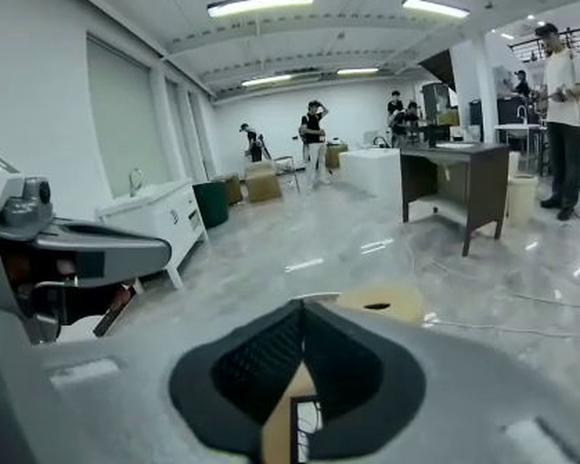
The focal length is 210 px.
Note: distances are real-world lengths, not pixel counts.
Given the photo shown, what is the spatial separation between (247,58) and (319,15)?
1833 mm

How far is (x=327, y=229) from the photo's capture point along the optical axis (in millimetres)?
2272

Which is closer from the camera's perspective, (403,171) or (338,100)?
(403,171)

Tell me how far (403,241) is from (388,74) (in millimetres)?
5667

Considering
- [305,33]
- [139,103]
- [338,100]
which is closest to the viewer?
[139,103]

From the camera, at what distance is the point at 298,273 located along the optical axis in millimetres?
1666

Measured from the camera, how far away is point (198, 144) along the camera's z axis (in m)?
3.90

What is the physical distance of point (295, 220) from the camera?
8.729 feet

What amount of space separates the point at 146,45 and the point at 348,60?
13.782 feet

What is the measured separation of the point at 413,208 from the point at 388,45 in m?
4.10

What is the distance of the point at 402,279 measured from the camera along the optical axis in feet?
4.30

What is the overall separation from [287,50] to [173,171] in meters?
3.29

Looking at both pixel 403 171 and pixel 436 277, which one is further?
pixel 403 171

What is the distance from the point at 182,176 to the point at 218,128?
8.822 feet

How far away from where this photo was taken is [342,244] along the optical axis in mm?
1913

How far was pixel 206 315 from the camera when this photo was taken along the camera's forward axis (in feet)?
4.59

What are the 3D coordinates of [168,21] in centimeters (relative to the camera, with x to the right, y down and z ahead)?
(-165.2, -262.3, 168.9)

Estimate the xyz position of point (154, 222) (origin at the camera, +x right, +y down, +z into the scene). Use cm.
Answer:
(-105.5, -4.9, 149.3)

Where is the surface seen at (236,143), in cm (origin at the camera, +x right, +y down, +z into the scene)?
(-149.3, -236.7, 527.4)

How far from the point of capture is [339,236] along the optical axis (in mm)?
2057

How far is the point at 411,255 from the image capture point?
4.930 feet

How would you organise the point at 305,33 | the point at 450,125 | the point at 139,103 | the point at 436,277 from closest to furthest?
the point at 436,277 → the point at 139,103 → the point at 305,33 → the point at 450,125

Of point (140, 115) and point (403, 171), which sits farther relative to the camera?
point (140, 115)
